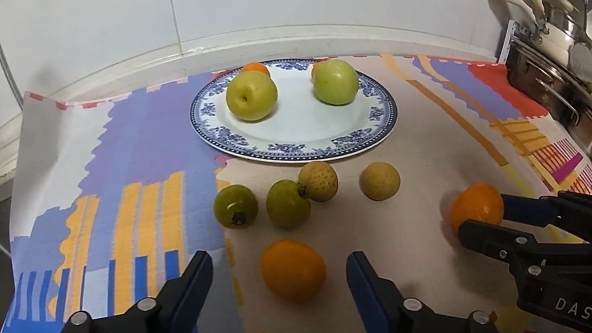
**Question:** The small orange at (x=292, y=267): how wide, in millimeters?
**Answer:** Approximately 34 mm.

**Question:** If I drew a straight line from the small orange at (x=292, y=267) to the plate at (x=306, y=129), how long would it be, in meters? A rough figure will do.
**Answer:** I get 0.15 m.

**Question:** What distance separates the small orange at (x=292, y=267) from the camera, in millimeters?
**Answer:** The small orange at (x=292, y=267) sits about 116 mm away.

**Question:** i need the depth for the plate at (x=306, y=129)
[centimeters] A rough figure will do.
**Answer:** That's 23 cm.

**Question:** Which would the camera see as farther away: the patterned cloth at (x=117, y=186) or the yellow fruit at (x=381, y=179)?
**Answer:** I think the patterned cloth.

